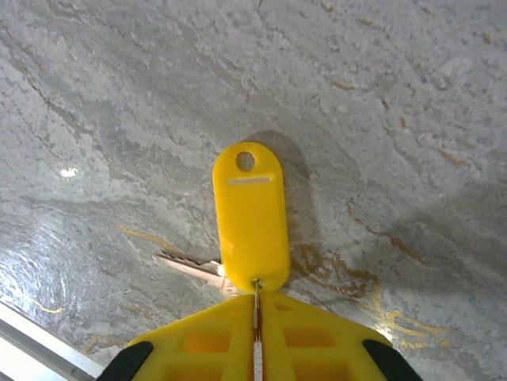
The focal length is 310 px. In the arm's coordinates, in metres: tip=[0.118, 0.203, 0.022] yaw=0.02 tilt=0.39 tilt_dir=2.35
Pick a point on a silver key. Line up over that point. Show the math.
Silver key: pixel (188, 263)
Where the gripper would land: (266, 292)
Gap right in the image: about -0.027 m
Gap up in the image: about 0.008 m
Image right, in the arm's axes = (cos(yaw), sin(yaw)) = (cos(0.02), sin(0.02)) = (1.000, 0.020)
Image up, in the arm's axes = (-sin(yaw), cos(yaw)) = (-0.020, 1.000)
Move = gap right * image right + gap up * image up = -0.027 * (1.000, 0.020) + 0.008 * (-0.020, 1.000) = (-0.027, 0.007) m
Goal = tip + move = (0.118, 0.203) + (-0.027, 0.007) = (0.091, 0.210) m
Length of the move = sqrt((-0.027)^2 + 0.007^2) = 0.028 m
Lined up already (within 0.02 m)? 0.028 >= 0.02, so no
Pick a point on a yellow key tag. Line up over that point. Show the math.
Yellow key tag: pixel (249, 214)
Where the gripper would land: (266, 292)
Gap right in the image: about -0.002 m
Gap up in the image: about 0.028 m
Image right, in the arm's axes = (cos(yaw), sin(yaw)) = (cos(0.02), sin(0.02)) = (1.000, 0.020)
Image up, in the arm's axes = (-sin(yaw), cos(yaw)) = (-0.020, 1.000)
Move = gap right * image right + gap up * image up = -0.002 * (1.000, 0.020) + 0.028 * (-0.020, 1.000) = (-0.003, 0.028) m
Goal = tip + move = (0.118, 0.203) + (-0.003, 0.028) = (0.115, 0.231) m
Length of the move = sqrt((-0.003)^2 + 0.028^2) = 0.028 m
Lined up already (within 0.02 m)? 0.028 >= 0.02, so no
